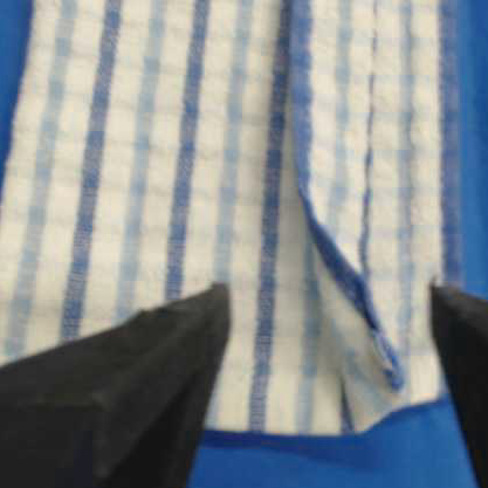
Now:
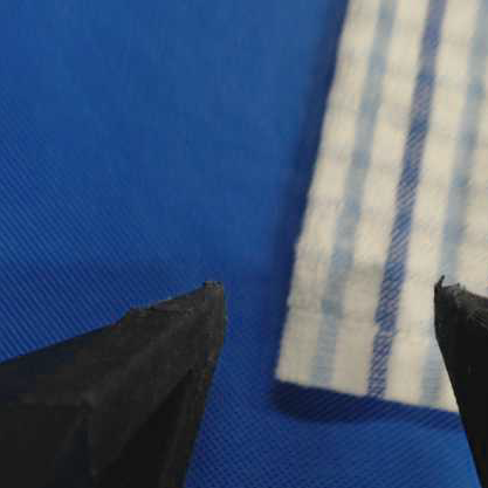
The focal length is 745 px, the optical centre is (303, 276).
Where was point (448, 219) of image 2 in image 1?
[122, 259]
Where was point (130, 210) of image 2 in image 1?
out of view
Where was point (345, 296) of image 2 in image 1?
[27, 337]
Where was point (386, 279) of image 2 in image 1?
[66, 317]
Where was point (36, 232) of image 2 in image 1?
out of view
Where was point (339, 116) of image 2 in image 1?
[17, 178]
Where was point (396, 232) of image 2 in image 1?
[73, 274]
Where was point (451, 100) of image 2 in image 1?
[120, 155]
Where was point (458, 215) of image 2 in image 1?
[131, 255]
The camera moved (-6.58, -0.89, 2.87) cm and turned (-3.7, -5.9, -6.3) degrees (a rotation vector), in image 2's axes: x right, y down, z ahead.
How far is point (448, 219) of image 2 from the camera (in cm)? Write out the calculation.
Same point in image 1: (122, 259)
Lens distortion: small
With the camera's turn undone = (122, 259) rotated by (3.7, 5.9, 6.3) degrees = (206, 196)
Disparity in x = 206 - 448 = -242 px
Pixels from centre = 206 - 303 = -97 px
Depth = (focal length × move right - pixels from centre × move ahead) / disparity = (745 × (-6.58) - (-97) × 2.87) / (-242) = (-4902.1 - (-278.39)) / (-242) = -4623.71 / (-242) = 19.1 cm
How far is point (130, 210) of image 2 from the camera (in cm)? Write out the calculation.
Same point in image 1: out of view, so can't triangulate
Estimated depth ≈ 19.2 cm
